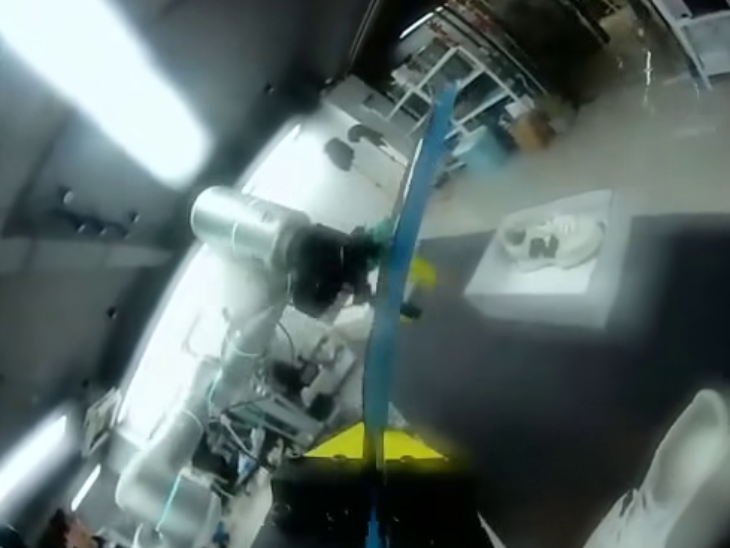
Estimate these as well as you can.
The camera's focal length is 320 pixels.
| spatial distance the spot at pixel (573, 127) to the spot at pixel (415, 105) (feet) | 8.4 |
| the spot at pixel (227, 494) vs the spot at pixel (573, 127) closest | spot at pixel (573, 127) |
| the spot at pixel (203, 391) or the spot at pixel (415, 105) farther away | spot at pixel (415, 105) |
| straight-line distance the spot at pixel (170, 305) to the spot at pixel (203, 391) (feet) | 13.4 |
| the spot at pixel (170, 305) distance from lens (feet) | 12.9 |
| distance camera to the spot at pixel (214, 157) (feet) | 13.4 |
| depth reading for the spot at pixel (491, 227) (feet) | 9.2 |
